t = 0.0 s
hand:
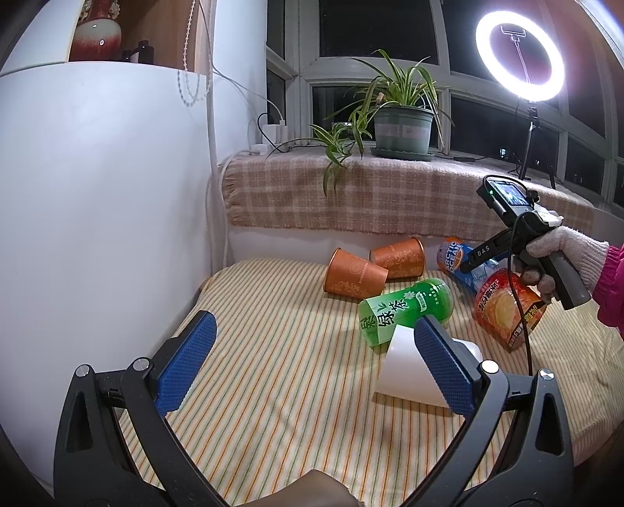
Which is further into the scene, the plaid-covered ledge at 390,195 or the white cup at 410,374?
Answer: the plaid-covered ledge
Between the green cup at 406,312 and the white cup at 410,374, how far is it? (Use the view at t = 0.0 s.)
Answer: 3.5 inches
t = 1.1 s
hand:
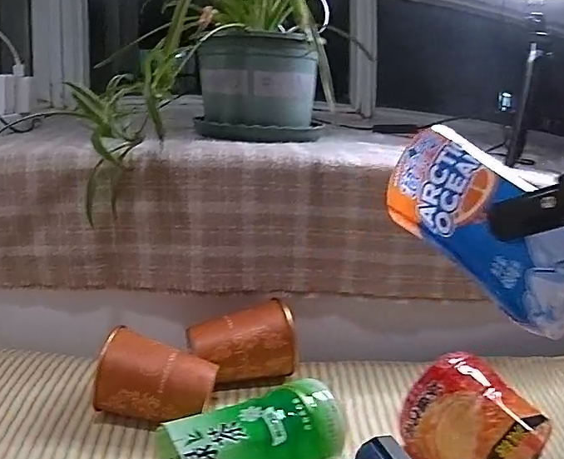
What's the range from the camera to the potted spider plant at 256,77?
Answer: 20.7 inches
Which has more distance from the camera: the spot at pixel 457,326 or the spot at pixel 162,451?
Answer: the spot at pixel 457,326
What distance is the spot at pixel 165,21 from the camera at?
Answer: 44.6 inches
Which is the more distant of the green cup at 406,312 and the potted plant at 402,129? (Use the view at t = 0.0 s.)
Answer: the potted plant
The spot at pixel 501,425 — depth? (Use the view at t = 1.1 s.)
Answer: 11.7 inches
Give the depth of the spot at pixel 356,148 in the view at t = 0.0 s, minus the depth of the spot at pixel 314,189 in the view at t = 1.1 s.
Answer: -4.1 inches
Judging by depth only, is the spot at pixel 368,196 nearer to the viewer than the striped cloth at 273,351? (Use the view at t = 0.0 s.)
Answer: no
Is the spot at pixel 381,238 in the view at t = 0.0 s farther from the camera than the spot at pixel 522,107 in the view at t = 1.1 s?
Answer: no
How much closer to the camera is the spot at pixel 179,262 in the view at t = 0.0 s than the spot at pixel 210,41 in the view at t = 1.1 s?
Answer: 6.1 inches
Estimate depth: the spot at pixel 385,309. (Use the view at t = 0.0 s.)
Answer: 10.1 inches
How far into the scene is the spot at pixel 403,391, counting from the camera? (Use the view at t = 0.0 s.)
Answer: 7.0 inches
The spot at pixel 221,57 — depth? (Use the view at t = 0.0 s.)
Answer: 14.5 inches
